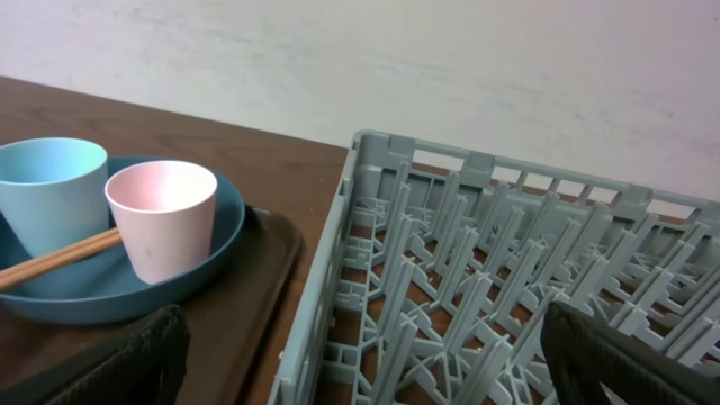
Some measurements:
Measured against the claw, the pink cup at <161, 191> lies left.
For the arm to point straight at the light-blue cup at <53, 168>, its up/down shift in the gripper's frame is 0.028 m down.
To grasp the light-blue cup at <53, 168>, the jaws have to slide left.
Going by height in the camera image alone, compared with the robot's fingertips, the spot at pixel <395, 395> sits lower.
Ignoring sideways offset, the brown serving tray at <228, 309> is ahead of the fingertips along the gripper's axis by 0.157 m.
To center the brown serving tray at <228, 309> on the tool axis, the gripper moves 0.103 m to the left and 0.130 m down.
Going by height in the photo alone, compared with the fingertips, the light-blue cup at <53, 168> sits higher.
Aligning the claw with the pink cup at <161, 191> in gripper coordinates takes 0.166 m to the left and 0.049 m down.
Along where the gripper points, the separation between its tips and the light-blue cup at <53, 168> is 0.209 m.
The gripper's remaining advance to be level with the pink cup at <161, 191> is 0.208 m.
